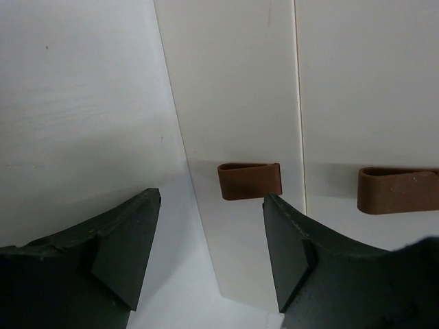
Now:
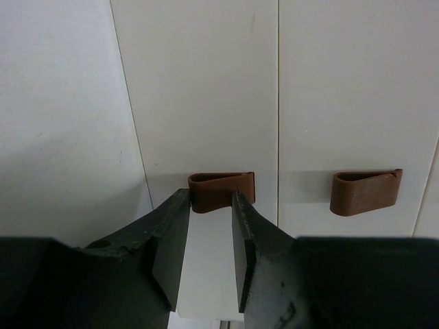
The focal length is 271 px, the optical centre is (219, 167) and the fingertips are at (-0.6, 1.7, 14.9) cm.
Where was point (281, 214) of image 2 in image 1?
[309, 208]
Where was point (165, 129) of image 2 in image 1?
[200, 121]
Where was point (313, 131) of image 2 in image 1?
[336, 123]
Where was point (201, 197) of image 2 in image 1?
[229, 186]
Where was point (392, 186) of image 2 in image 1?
[434, 186]
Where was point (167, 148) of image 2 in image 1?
[203, 137]
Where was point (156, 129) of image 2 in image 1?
[193, 120]
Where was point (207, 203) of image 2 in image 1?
[235, 192]
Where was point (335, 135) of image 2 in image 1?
[359, 126]
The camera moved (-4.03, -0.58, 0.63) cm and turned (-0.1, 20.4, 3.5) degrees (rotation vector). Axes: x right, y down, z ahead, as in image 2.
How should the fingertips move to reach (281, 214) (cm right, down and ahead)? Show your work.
Match in image 1: (309, 208)
Lens distortion: small
With the camera's turn undone = (309, 208) rotated by (0.1, -20.4, -3.5) degrees = (212, 203)
Disparity in x = 212 - 281 = -69 px
Pixels from centre = 212 - 219 = -7 px
Depth = (focal length × move right - pixels from centre × move ahead) / disparity = (271 × (-4.03) - (-7) × 0.63) / (-69) = (-1092.13 - (-4.41)) / (-69) = -1087.72 / (-69) = 15.8 cm
Right of the camera = (x - centre x) × depth / focal length = (281 - 219) × 15.8 / 271 = 3.6 cm
Down from the camera = (y - centre y) × depth / focal length = (214 - 167) × 15.8 / 271 = 2.7 cm
Offset = (right, down, depth) - fingertips = (3.6, 2.7, 15.8) - (-0.6, 1.7, 14.9) = (4.2, 1.0, 0.9) cm
Between the fingers? maybe
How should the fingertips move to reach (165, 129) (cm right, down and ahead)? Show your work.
Match in image 1: (200, 121)
Lens distortion: small
With the camera's turn undone = (200, 121) rotated by (0.1, -20.4, -3.5) degrees = (93, 121)
Disparity in x = 93 - 165 = -72 px
Pixels from centre = 93 - 219 = -126 px
Depth = (focal length × move right - pixels from centre × move ahead) / disparity = (271 × (-4.03) - (-126) × 0.63) / (-72) = (-1092.13 - (-79.38)) / (-72) = -1012.75 / (-72) = 14.1 cm
Right of the camera = (x - centre x) × depth / focal length = (165 - 219) × 14.1 / 271 = -2.8 cm
Down from the camera = (y - centre y) × depth / focal length = (129 - 167) × 14.1 / 271 = -2.0 cm
Offset = (right, down, depth) - fingertips = (-2.8, -2.0, 14.1) - (-0.6, 1.7, 14.9) = (-2.2, -3.7, -0.8) cm
Between the fingers? no
